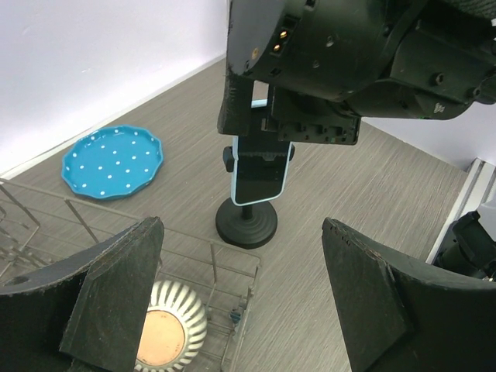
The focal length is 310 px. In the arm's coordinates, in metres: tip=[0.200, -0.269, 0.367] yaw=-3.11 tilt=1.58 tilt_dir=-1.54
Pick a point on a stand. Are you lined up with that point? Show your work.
Stand: at (246, 225)
Where the gripper would land if lowered vertically: (237, 365)
Gap right in the image ≈ 0.014 m
Gap up in the image ≈ 0.212 m
Image right, in the arm's axes = (cos(yaw), sin(yaw)) = (cos(-3.11), sin(-3.11)) = (-1.000, -0.032)
Image up, in the arm's axes = (-sin(yaw), cos(yaw)) = (0.032, -1.000)
Move = gap right × image right + gap up × image up = 0.014 × (-1.000, -0.032) + 0.212 × (0.032, -1.000) = (-0.007, -0.212) m
Target = tip + move = (0.200, -0.269) + (-0.007, -0.212) = (0.193, -0.481) m
Distance to move = √((-0.007)² + (-0.212)²) = 0.212 m
Lined up (within 0.02 m)? 0.212 ≥ 0.02, so no
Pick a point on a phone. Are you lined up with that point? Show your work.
Phone: at (260, 171)
Where the gripper would land if lowered vertically: (237, 365)
Gap right in the image ≈ 0.027 m
Gap up in the image ≈ 0.186 m
Image right, in the arm's axes = (cos(yaw), sin(yaw)) = (cos(-3.11), sin(-3.11)) = (-1.000, -0.032)
Image up, in the arm's axes = (-sin(yaw), cos(yaw)) = (0.032, -1.000)
Move = gap right × image right + gap up × image up = 0.027 × (-1.000, -0.032) + 0.186 × (0.032, -1.000) = (-0.021, -0.187) m
Target = tip + move = (0.200, -0.269) + (-0.021, -0.187) = (0.179, -0.456) m
Distance to move = √((-0.021)² + (-0.187)²) = 0.188 m
Lined up (within 0.02 m)? 0.188 ≥ 0.02, so no
